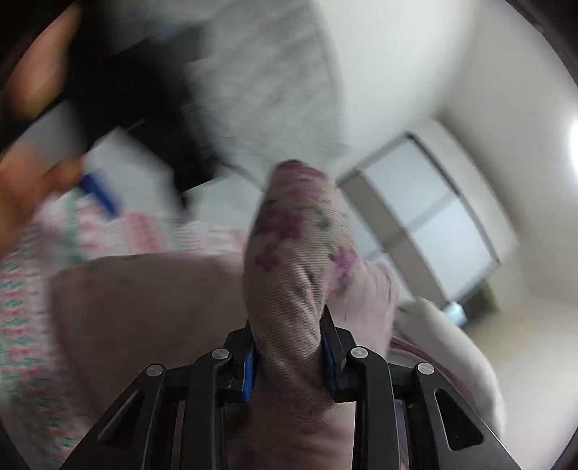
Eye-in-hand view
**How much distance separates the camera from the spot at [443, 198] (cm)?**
189.3 centimetres

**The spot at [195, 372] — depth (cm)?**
6.5 centimetres

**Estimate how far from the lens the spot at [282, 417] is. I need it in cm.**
8.1 centimetres

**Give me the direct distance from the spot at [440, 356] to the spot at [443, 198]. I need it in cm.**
197.9 centimetres

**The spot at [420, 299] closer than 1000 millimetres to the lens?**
yes

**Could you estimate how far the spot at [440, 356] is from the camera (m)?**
0.549 metres

